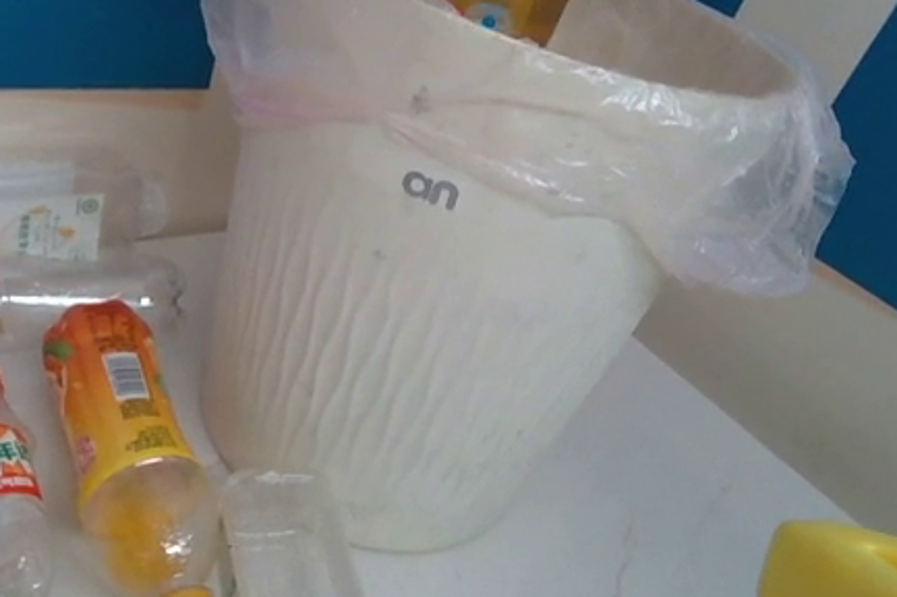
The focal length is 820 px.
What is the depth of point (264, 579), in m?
0.367
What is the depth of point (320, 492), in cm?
41.0
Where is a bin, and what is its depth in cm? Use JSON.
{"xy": [460, 212], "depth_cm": 32.6}
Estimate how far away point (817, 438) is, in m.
0.693
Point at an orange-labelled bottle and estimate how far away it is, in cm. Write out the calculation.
Location: (143, 490)
Edge pixels: (80, 503), (193, 458)
Size in pixels = √((193 - 80)² + (503 - 458)²) = 122 px
True size ≈ 5.7 cm
Depth = focal length × true size / size in pixels = 820 × 5.7 / 122 = 38.3 cm
